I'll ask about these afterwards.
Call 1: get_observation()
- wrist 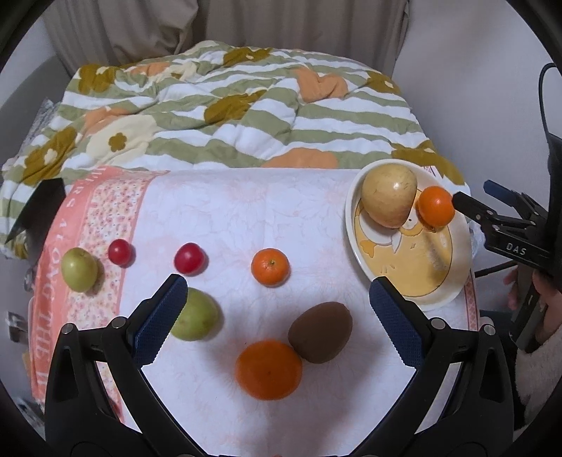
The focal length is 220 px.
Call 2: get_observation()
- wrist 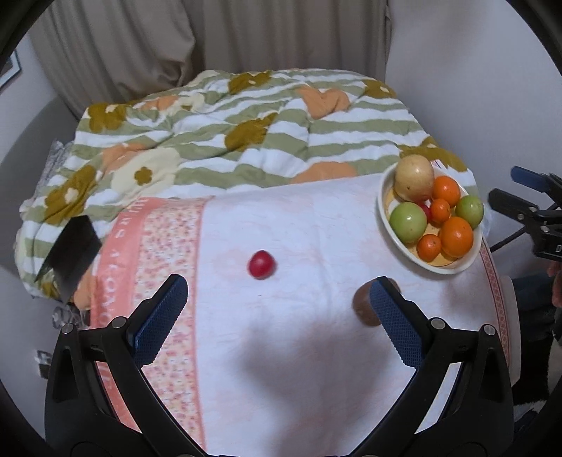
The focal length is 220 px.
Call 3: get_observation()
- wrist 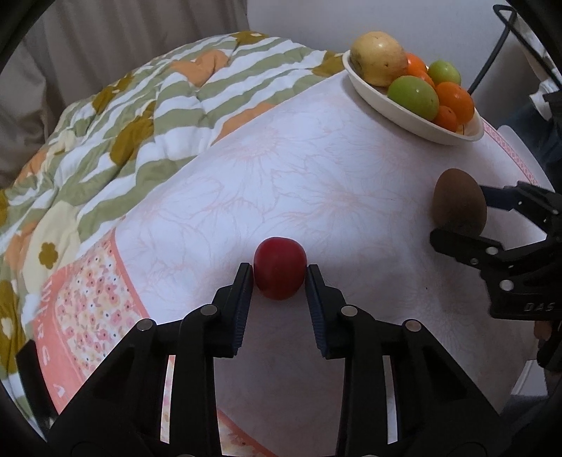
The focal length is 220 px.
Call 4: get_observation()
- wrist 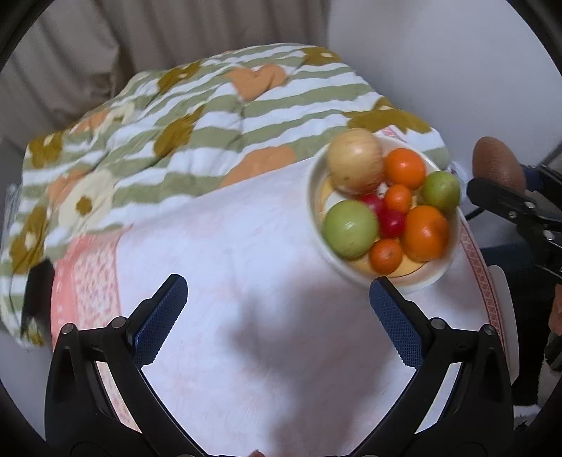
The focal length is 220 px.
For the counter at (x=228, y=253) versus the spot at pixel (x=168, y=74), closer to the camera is the counter at (x=228, y=253).
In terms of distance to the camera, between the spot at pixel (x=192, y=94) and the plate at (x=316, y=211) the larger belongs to the spot at pixel (x=192, y=94).
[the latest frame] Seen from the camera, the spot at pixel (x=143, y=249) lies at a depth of 0.237 m.
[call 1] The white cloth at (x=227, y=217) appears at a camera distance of 0.247 m.
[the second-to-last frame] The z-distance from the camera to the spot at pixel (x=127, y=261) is 0.130 m.
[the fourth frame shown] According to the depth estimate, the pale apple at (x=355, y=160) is 0.196 m from the camera.
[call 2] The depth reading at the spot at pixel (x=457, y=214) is 0.252 m.
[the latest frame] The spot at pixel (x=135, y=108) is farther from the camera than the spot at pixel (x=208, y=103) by 0.102 m.
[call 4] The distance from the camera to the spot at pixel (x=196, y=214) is 0.260 m.
